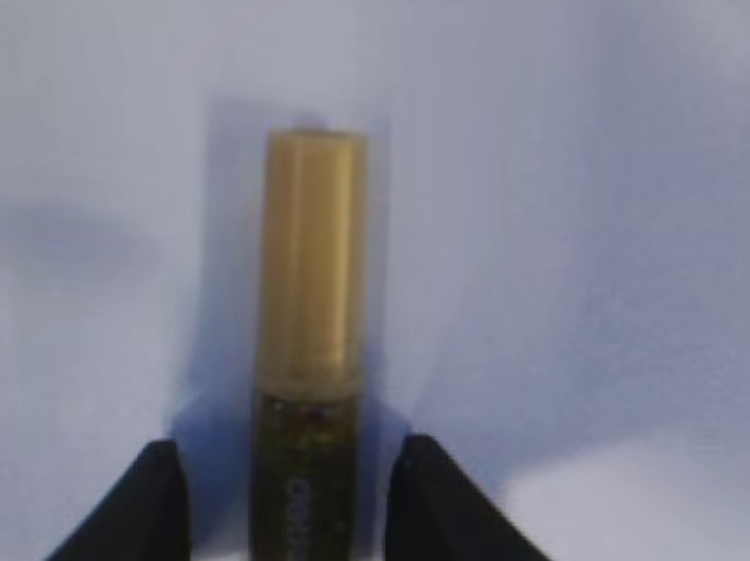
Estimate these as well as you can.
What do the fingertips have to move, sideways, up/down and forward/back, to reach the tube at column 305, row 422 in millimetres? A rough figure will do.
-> 3 mm right, 12 mm up, 9 mm back
